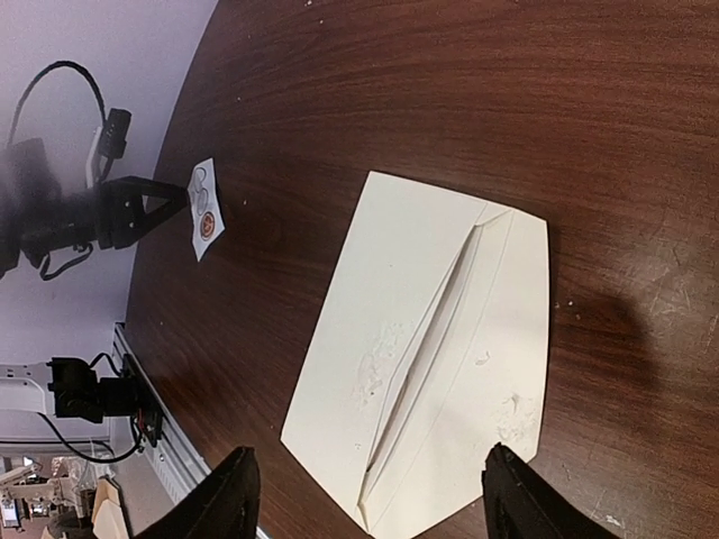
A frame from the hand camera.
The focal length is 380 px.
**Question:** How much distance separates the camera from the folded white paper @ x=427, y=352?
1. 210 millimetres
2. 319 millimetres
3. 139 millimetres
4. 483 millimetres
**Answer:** 1. 210 millimetres

